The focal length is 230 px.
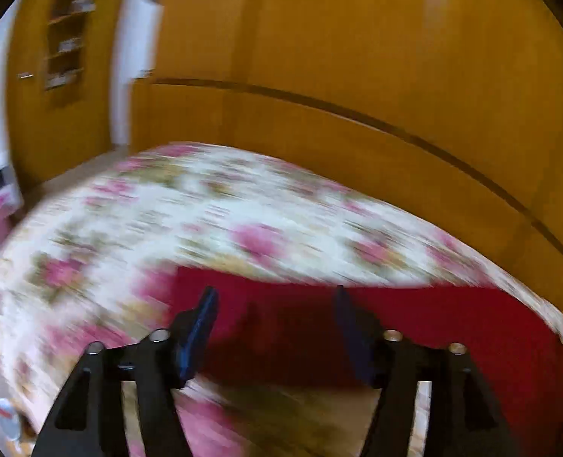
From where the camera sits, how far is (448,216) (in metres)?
0.431

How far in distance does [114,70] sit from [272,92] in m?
1.919

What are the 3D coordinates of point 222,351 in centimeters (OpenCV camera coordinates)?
(-4.6, 9.6, 16.1)

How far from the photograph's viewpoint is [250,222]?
0.981 feet

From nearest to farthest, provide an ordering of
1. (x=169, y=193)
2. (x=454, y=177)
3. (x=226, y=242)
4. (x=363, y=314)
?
(x=363, y=314), (x=226, y=242), (x=169, y=193), (x=454, y=177)

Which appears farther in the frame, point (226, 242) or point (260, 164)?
point (260, 164)

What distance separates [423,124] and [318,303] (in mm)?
409

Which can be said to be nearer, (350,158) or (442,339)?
(442,339)

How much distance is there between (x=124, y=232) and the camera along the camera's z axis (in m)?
0.232

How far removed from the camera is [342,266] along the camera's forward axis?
0.271 m

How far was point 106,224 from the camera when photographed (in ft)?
0.758

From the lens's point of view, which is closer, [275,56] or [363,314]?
[363,314]

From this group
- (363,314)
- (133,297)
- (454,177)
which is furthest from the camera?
(454,177)

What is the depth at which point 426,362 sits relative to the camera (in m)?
0.062

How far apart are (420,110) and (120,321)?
560 millimetres

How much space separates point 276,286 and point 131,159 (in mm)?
341

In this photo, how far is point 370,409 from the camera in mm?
138

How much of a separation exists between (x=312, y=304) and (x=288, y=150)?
0.417m

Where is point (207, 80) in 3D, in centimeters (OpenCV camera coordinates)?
(-20.1, -41.0, 52.6)

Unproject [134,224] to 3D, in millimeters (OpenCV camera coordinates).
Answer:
(-180, -6, 246)

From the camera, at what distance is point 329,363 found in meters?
0.167

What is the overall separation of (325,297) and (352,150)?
0.364 m

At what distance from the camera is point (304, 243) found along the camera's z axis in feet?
0.950
